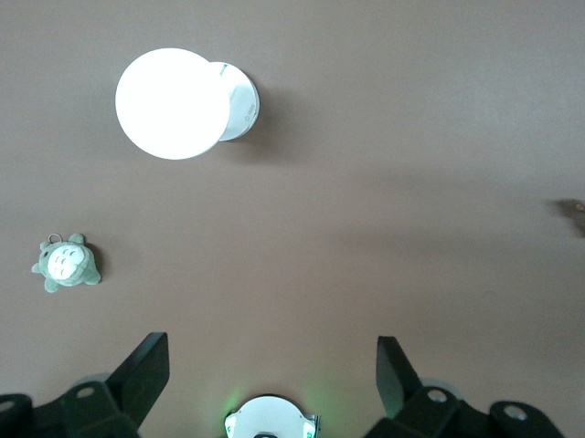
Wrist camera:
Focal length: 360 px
1. If the green plush were perfectly sharp in this shot, would any blur on the white lamp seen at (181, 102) come from it being in front of the focus or behind the focus?
In front of the focus.
2. If y grows downward from the top of the photo, does the white lamp have a bigger y than the green plush?
No.
3. If the white lamp were packed so it is in the same image column as the green plush, would that mean pushing it right?
No.
4. If the column index for the white lamp were accidentally copied from the green plush, would it be too small or too large, with columns numbered left to right?
Too small.
